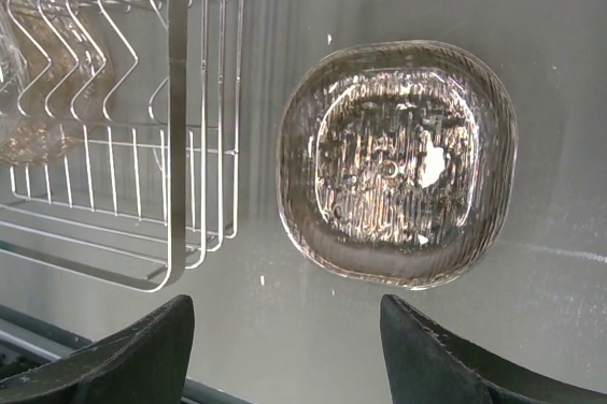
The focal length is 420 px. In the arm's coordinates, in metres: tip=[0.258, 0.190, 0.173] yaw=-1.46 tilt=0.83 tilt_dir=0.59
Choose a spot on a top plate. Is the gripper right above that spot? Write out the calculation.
Top plate: pixel (398, 140)
Going straight down, the gripper lands at: (390, 246)
Offset right in the image ≈ 0.003 m
Offset up in the image ≈ 0.068 m
Image right, in the arm's axes = (cos(yaw), sin(yaw)) = (cos(-1.46), sin(-1.46)) = (0.111, -0.994)
Image up, in the arm's axes = (-sin(yaw), cos(yaw)) = (0.994, 0.111)
Move = offset right · image right + offset up · image up = 0.003 · (0.111, -0.994) + 0.068 · (0.994, 0.111) = (0.068, 0.005) m
Target = tip + move = (0.258, 0.190) + (0.068, 0.005) = (0.326, 0.195) m
Length of the move = √(0.068² + 0.005²) = 0.068 m
Lined up (within 0.02 m)? 0.068 ≥ 0.02, so no
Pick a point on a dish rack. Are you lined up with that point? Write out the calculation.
Dish rack: pixel (132, 211)
Going straight down, the gripper lands at: (390, 246)
Offset right in the image ≈ -0.248 m
Offset up in the image ≈ 0.014 m
Image right, in the arm's axes = (cos(yaw), sin(yaw)) = (cos(-1.46), sin(-1.46)) = (0.111, -0.994)
Image up, in the arm's axes = (-sin(yaw), cos(yaw)) = (0.994, 0.111)
Move = offset right · image right + offset up · image up = -0.248 · (0.111, -0.994) + 0.014 · (0.994, 0.111) = (-0.014, 0.248) m
Target = tip + move = (0.258, 0.190) + (-0.014, 0.248) = (0.244, 0.438) m
Length of the move = √((-0.014)² + 0.248²) = 0.248 m
Lined up (within 0.02 m)? 0.248 ≥ 0.02, so no
